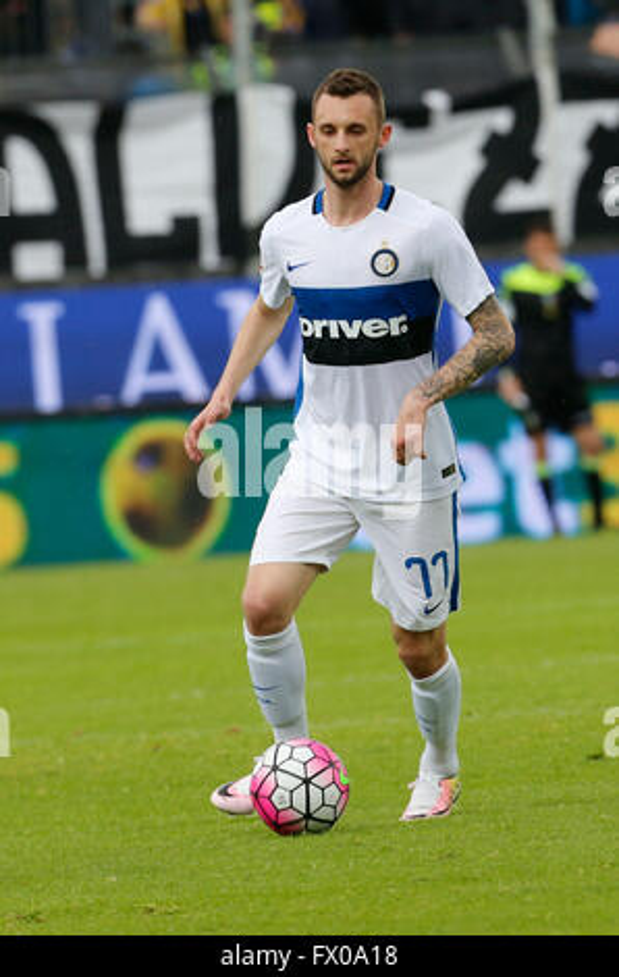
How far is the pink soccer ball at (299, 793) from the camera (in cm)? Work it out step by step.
Edge pixels: (250, 786), (349, 786)
Real size ≈ 30.8 cm
Apparent size = 349 − 250 = 99 px
Focal length ≈ 2140 px
Depth = focal length × real size / apparent size = 2140 × 30.8 / 99 = 665.8 cm
